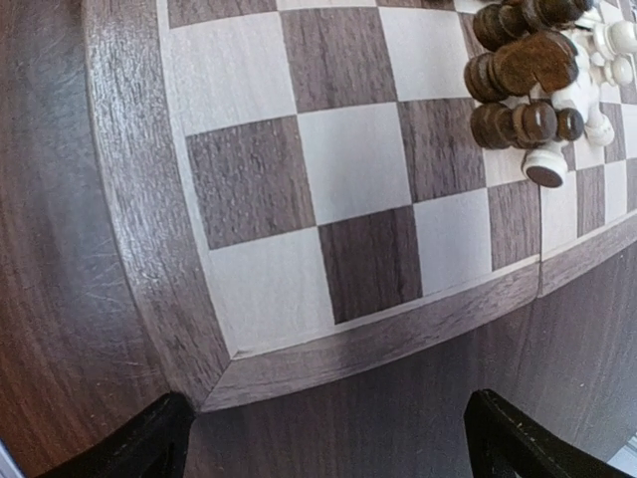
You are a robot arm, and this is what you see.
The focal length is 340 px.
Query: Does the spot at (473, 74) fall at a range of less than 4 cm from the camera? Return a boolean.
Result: False
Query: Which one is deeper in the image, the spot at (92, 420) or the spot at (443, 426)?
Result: The spot at (443, 426).
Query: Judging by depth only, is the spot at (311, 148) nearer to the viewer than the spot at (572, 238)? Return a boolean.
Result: True
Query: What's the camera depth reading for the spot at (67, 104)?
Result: 8.7 cm.
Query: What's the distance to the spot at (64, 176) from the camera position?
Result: 9.1 cm.
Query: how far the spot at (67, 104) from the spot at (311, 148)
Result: 8.8 cm.
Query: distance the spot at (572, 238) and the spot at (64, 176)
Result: 20.4 cm.
